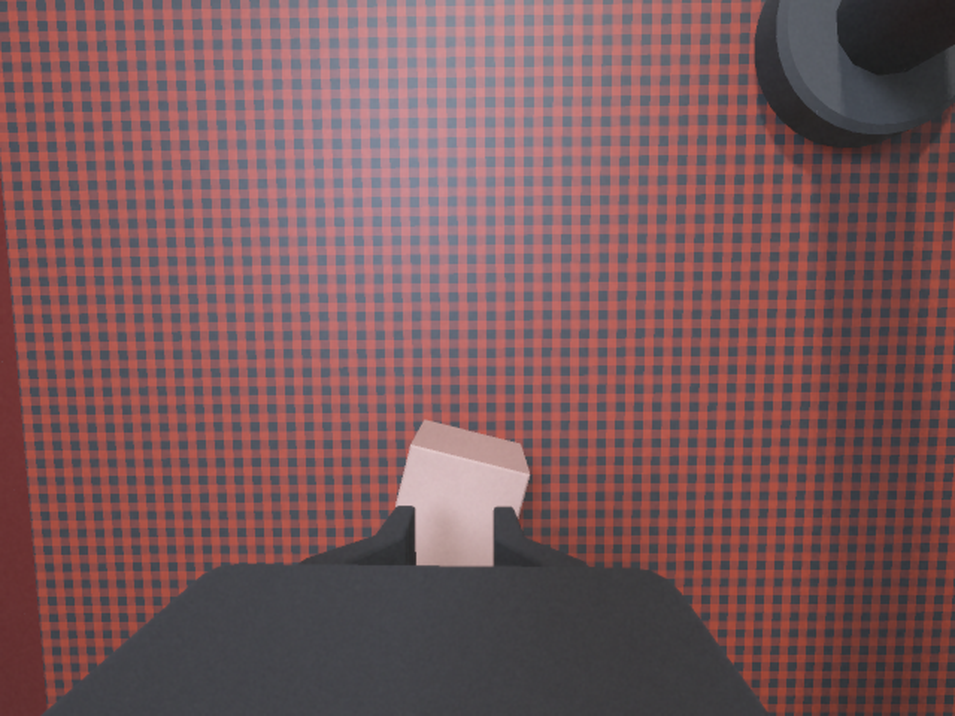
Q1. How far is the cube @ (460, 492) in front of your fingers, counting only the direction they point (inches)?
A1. 1.6 inches along the approach axis.

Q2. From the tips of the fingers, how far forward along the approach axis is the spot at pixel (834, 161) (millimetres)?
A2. Around 89 millimetres to go.

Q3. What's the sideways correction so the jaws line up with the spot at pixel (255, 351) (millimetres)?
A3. About 101 millimetres left, I think.

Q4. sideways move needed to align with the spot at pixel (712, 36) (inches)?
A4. From here, 4.4 inches right.

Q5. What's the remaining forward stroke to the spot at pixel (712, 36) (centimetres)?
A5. That'd be 8.7 centimetres.

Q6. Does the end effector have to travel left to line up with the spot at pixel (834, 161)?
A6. No.

